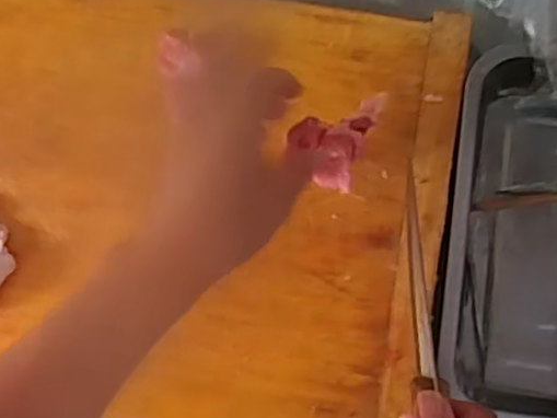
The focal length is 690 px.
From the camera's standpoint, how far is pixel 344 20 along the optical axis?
0.56m

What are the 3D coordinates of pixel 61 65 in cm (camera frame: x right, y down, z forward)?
(-18.0, -11.9, 54.9)

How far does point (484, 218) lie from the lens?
0.58 meters

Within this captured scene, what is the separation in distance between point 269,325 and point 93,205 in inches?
6.70

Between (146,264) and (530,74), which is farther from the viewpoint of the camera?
(530,74)

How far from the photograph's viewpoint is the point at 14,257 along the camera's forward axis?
525mm

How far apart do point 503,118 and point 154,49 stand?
286 mm

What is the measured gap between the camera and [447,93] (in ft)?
1.82

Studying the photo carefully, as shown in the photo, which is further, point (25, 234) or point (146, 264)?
point (25, 234)

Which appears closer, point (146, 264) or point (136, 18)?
point (146, 264)

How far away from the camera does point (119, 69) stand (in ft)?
1.80

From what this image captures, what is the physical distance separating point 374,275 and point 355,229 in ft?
0.12

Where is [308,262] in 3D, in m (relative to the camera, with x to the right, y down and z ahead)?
(0.020, 0.041, 0.538)

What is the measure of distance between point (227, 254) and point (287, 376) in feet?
0.60

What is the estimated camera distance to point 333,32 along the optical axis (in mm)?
555

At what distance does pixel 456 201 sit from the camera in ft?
1.80

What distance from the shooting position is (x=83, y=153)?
54.6 centimetres

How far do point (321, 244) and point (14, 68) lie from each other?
289 mm

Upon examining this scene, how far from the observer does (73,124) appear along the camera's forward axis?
1.793 feet

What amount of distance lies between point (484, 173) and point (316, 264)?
0.16 metres

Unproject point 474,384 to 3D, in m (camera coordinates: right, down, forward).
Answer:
(0.147, 0.136, 0.563)
